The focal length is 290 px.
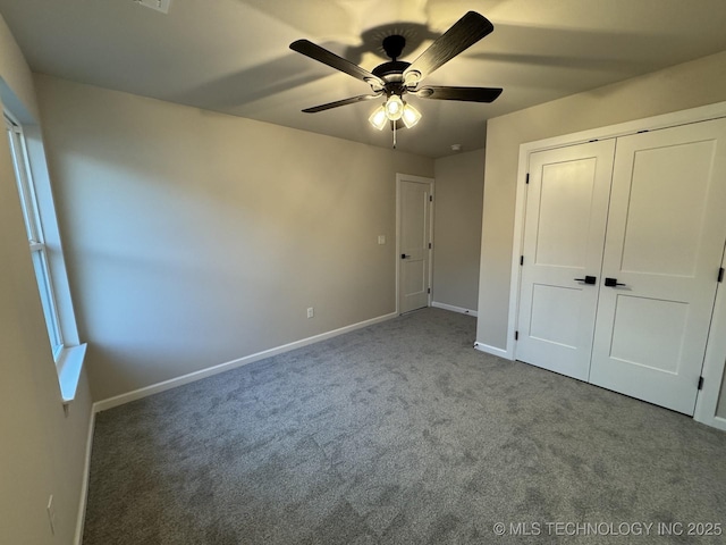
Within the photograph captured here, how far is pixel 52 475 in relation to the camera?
1.17 m

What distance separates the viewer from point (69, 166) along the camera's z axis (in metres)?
2.10

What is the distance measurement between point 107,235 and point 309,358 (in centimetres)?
205

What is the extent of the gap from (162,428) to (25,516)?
1365 mm

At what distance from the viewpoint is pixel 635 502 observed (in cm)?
152

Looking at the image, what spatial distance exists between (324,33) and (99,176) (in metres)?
1.96

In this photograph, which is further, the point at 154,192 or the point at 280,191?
the point at 280,191

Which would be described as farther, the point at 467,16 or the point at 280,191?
the point at 280,191

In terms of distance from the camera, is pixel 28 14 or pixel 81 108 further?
pixel 81 108

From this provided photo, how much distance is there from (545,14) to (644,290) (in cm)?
206

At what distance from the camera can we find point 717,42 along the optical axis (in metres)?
1.73

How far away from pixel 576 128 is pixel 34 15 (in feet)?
11.6

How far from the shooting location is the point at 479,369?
288 centimetres

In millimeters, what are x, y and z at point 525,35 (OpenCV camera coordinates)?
(897, -1303, 1621)

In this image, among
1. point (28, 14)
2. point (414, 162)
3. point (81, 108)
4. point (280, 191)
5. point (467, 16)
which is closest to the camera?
point (467, 16)

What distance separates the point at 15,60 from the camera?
1569 mm

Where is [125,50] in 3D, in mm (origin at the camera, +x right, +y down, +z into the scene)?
(-1393, -1300, 1725)

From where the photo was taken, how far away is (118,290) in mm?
2350

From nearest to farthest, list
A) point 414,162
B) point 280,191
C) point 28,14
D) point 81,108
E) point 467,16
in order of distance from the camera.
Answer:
point 467,16
point 28,14
point 81,108
point 280,191
point 414,162

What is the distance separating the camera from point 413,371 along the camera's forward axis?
2854 mm

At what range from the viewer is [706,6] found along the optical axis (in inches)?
55.6

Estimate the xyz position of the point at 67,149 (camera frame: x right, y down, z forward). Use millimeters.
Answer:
(-2087, -869, 2078)

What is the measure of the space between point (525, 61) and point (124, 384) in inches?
150
